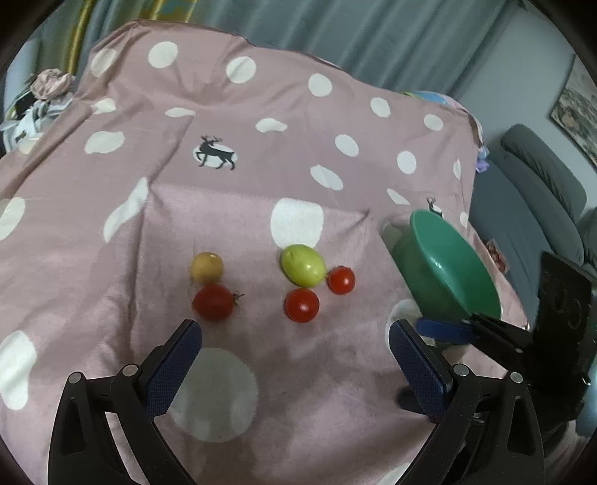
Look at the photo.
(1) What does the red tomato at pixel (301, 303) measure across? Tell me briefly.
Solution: Something like 2.9 cm.
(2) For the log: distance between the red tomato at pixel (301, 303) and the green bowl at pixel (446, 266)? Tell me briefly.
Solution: My estimate is 31.2 cm.
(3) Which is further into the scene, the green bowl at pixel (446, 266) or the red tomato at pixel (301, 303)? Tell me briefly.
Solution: The green bowl.
